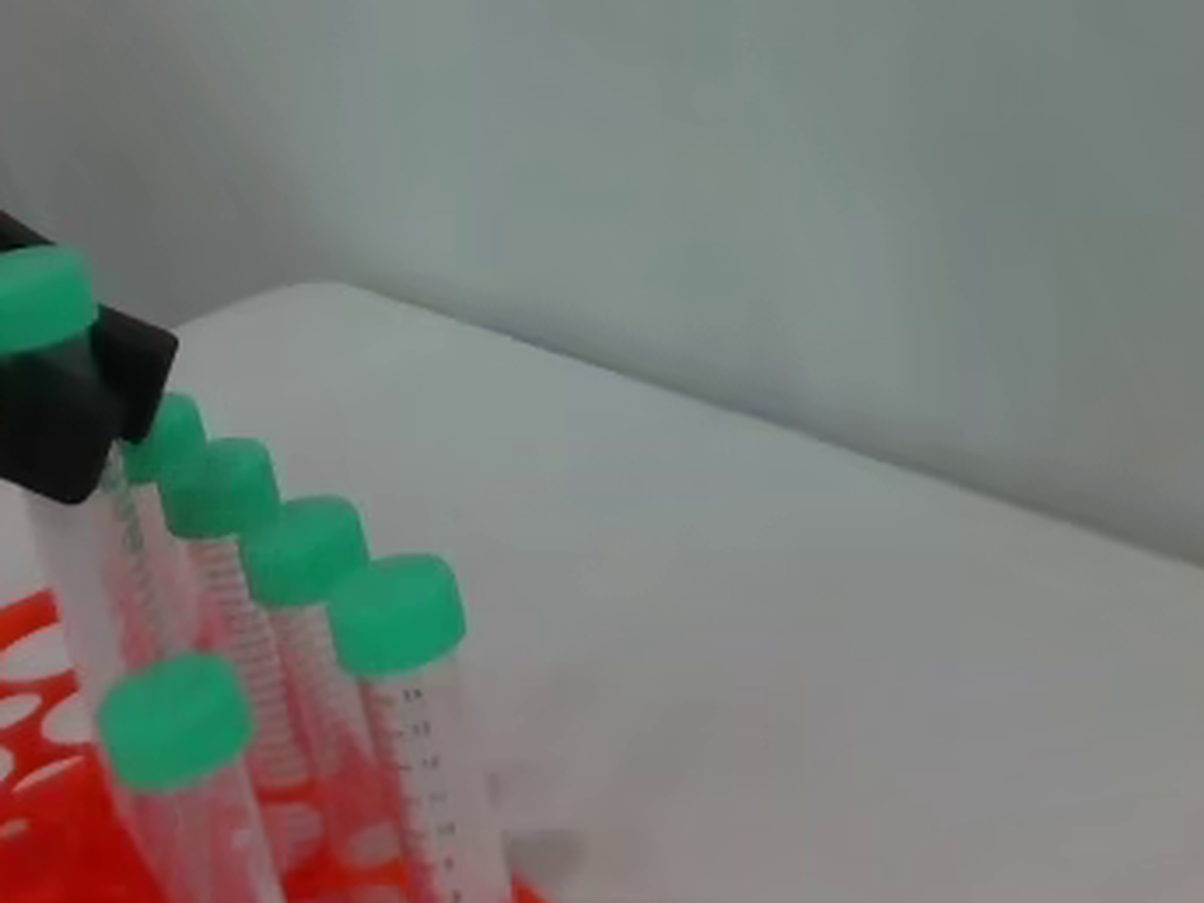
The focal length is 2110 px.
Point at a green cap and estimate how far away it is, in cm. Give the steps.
Position in the image: (169, 719)
Edge pixels: (151, 666), (196, 780)
Apparent span = √((196 - 151)² + (780 - 666)²) = 123 px
Physical span ≈ 1.9 cm
Distance from the camera = focal length × physical span / apparent span = 2110 × 1.9 / 123 = 32.6 cm
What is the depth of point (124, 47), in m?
0.87
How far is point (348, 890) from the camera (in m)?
0.37
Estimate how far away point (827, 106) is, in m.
0.58
